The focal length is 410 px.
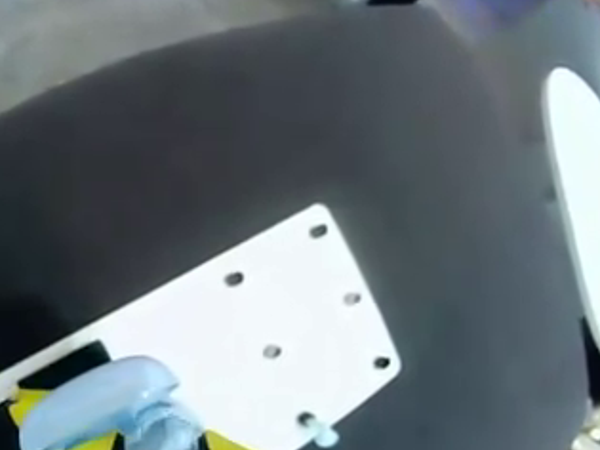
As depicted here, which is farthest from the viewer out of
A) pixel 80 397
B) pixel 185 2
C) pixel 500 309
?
pixel 185 2

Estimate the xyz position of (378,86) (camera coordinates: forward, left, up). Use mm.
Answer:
(403, -88, 144)

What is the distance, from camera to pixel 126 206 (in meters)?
0.27

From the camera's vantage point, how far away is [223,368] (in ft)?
0.87

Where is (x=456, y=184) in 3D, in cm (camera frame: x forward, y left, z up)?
(41.5, -17.2, 4.8)

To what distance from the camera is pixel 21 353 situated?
21.1 cm

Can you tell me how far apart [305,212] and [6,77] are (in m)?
1.13

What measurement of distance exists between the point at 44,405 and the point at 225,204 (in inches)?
9.07

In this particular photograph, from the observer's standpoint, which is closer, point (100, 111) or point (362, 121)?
point (100, 111)

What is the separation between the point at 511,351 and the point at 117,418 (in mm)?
442

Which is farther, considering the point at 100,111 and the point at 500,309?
the point at 500,309

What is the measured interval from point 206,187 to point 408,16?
1.236ft

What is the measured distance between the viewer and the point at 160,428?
0.09 m

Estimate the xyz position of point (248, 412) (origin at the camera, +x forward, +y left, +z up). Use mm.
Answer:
(264, 32, -133)

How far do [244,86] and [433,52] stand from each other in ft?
0.91

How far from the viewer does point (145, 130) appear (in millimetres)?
290

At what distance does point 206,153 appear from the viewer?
1.001ft

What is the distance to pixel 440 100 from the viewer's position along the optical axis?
0.44m

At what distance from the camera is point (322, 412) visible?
288 millimetres

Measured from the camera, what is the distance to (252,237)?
30.2 cm

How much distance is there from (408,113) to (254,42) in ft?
0.56

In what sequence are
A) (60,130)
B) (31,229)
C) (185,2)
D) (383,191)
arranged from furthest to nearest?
(185,2) > (383,191) > (60,130) > (31,229)
